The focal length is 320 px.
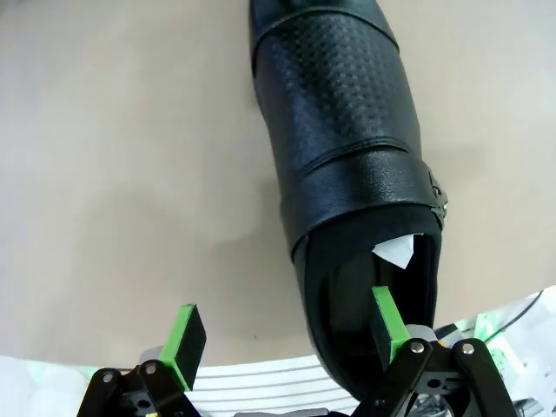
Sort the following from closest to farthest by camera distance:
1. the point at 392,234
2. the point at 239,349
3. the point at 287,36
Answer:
the point at 392,234
the point at 287,36
the point at 239,349

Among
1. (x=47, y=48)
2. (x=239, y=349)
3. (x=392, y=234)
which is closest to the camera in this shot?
(x=392, y=234)

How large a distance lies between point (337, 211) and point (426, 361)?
6.2 centimetres

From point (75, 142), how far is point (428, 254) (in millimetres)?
229

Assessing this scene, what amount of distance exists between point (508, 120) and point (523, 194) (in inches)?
2.54

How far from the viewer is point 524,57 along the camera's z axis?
0.559 ft

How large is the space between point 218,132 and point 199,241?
0.07 m

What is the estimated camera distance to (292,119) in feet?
0.44

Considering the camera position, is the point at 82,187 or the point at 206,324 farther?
the point at 206,324

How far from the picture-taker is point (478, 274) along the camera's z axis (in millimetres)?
227

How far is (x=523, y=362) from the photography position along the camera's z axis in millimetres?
332

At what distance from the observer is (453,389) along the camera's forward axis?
84 mm

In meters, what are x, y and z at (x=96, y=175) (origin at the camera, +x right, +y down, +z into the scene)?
(-0.128, -0.028, 0.195)

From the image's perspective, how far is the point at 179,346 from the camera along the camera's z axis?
0.11 metres

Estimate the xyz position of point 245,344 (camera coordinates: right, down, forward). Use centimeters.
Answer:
(-2.7, 10.6, 24.1)

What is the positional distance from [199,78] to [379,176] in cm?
12.9

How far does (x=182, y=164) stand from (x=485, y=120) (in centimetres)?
21.6

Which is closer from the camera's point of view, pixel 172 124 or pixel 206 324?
pixel 172 124

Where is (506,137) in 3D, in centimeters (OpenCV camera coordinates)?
(17.4, -5.8, 19.1)

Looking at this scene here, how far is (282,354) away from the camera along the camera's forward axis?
0.804 feet

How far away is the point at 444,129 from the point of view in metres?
0.19

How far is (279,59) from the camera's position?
0.14 metres

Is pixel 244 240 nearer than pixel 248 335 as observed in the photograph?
Yes
